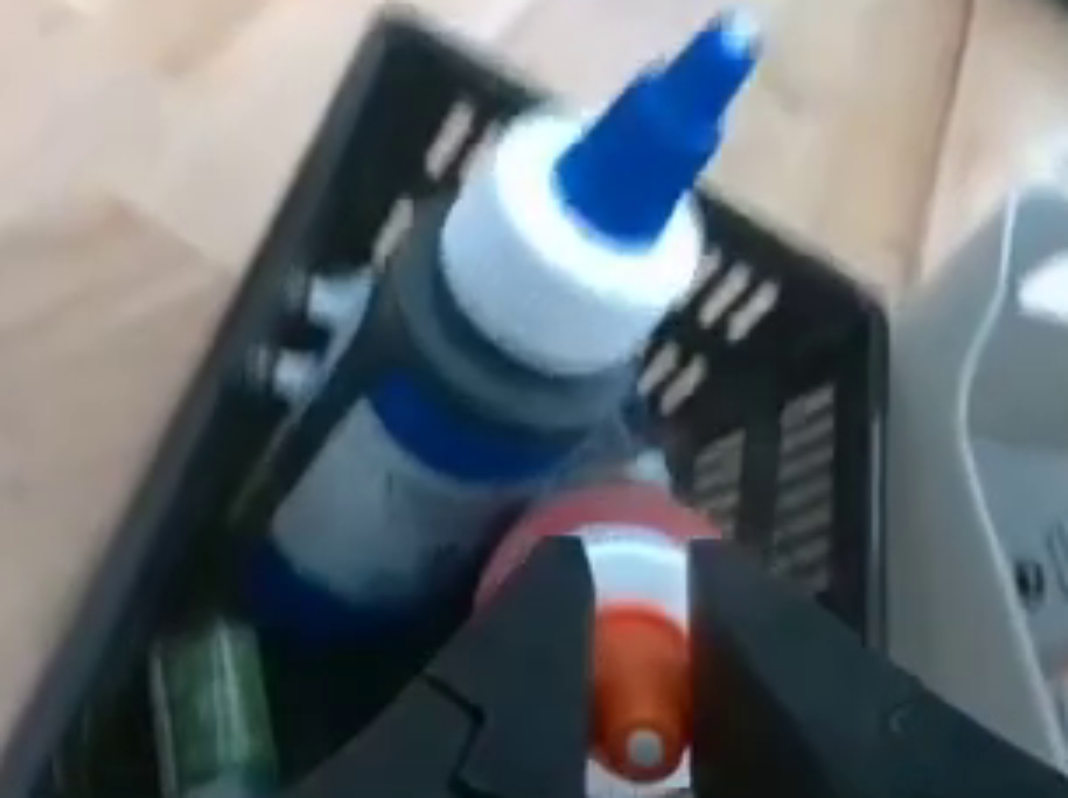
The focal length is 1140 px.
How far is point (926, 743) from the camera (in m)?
0.066
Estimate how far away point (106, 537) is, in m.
0.182
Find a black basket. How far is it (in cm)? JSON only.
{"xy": [768, 362], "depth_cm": 22.3}
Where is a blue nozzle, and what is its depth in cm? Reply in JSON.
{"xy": [628, 173], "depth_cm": 11.7}
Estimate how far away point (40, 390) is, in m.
0.188
